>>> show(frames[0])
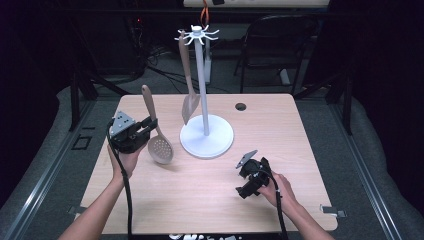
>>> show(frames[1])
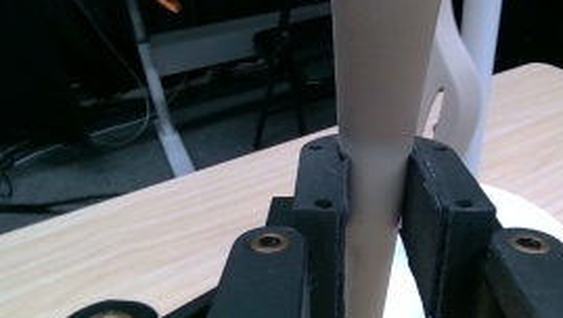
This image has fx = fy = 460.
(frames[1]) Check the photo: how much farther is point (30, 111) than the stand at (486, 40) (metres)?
1.414 meters.
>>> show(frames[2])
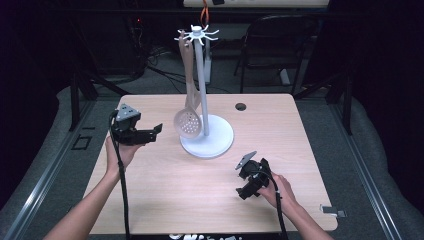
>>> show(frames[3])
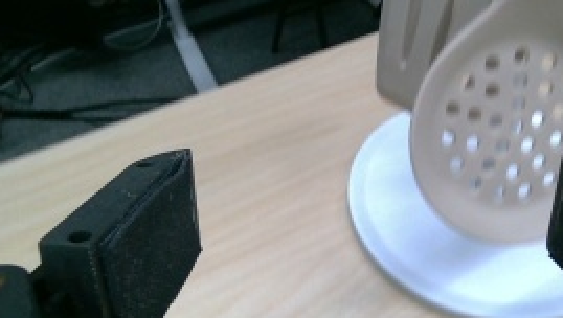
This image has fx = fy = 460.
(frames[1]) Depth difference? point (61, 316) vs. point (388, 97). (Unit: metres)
0.267 meters.
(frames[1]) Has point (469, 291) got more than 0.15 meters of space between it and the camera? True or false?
False.
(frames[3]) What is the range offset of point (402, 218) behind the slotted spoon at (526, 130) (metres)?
0.108 meters.
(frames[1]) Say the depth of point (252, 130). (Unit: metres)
1.827 meters.
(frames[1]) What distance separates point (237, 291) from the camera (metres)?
0.065 meters.
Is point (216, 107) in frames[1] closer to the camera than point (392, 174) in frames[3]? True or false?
False.
